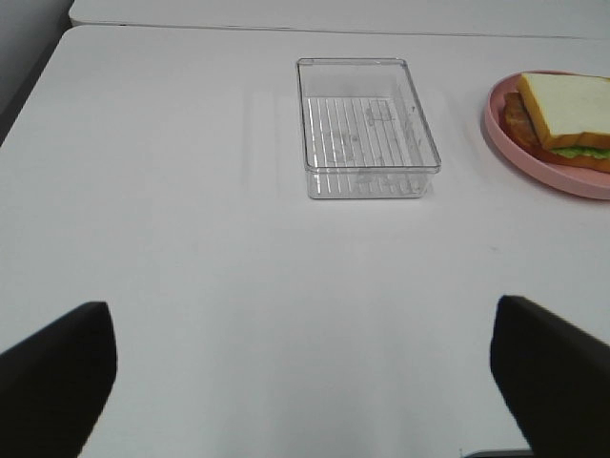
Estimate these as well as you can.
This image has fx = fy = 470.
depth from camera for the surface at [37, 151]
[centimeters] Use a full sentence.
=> The surface at [37, 151] has a depth from the camera of 51 centimeters.
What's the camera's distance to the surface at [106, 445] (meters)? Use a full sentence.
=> Seen from the camera, the surface at [106, 445] lies at a depth of 0.32 meters.
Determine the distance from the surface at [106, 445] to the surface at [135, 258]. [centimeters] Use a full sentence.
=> The 3D distance between the surface at [106, 445] and the surface at [135, 258] comes to 15 centimeters.
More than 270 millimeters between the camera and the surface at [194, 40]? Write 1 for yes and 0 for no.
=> 1
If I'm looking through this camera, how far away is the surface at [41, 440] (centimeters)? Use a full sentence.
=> Measured from the camera, the surface at [41, 440] is 9 centimeters away.
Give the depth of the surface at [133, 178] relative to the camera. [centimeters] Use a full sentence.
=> The estimated depth of the surface at [133, 178] from the camera is 49 centimeters.
